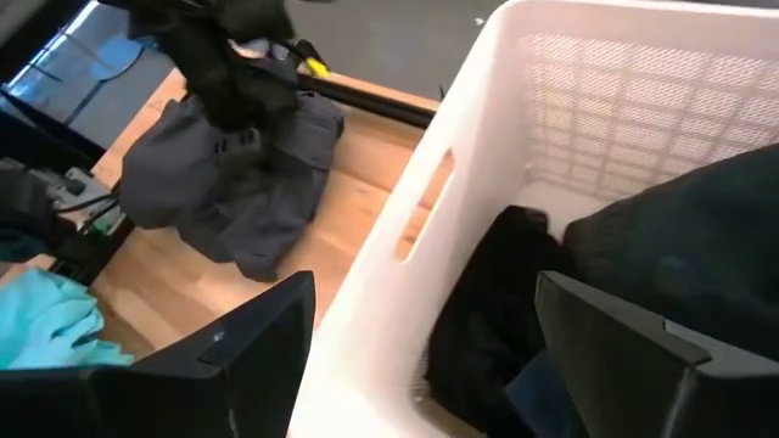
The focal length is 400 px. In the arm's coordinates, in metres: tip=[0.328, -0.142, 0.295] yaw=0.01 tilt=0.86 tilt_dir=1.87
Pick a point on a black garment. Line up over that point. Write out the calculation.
Black garment: at (485, 338)
Going straight down, the gripper lands at: (499, 364)
Gap right in the picture ≈ -0.010 m
Gap up in the picture ≈ 0.020 m
Picture right, in the arm's axes = (cos(yaw), sin(yaw)) = (cos(0.01), sin(0.01)) = (1.000, 0.010)
Picture up, in the arm's axes = (-sin(yaw), cos(yaw)) = (-0.010, 1.000)
Move = gap right * picture right + gap up * picture up = -0.010 * (1.000, 0.010) + 0.020 * (-0.010, 1.000) = (-0.010, 0.020) m
New position = tip + move = (0.328, -0.142) + (-0.010, 0.020) = (0.318, -0.122) m
Distance to move = sqrt((-0.010)^2 + 0.020^2) = 0.022 m
Lined up before the move (within 0.02 m)? 0.022 >= 0.02, so no
